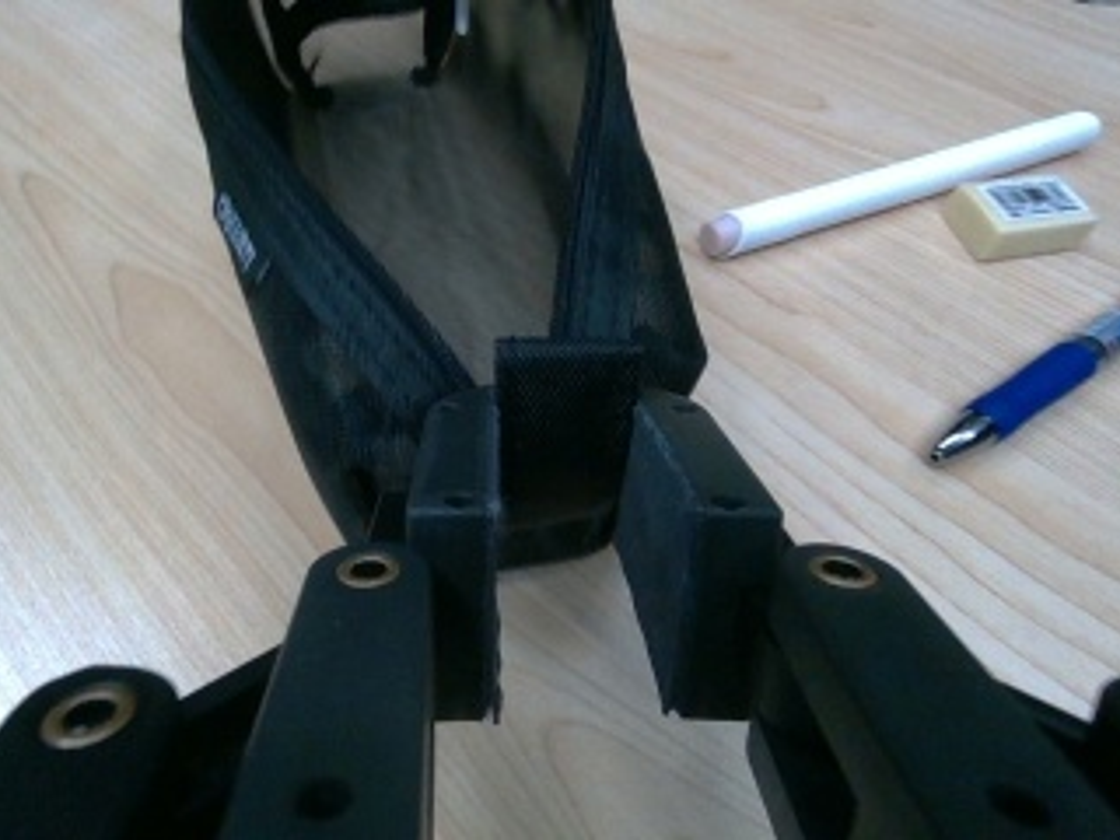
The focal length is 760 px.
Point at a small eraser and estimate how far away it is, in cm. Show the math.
Position in the image: (1013, 218)
Edges: (1014, 181), (1023, 253)
Size in pixels = √((1023 − 1014)² + (253 − 181)²) = 73 px
Real size ≈ 2.2 cm
Depth = focal length × real size / size in pixels = 760 × 2.2 / 73 = 22.9 cm
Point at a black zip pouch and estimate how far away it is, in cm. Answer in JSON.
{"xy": [442, 215], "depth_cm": 23.2}
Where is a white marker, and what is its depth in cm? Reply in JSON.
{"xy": [768, 222], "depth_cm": 21.8}
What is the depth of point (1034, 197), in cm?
22.2
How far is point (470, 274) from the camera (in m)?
0.218
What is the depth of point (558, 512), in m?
0.108
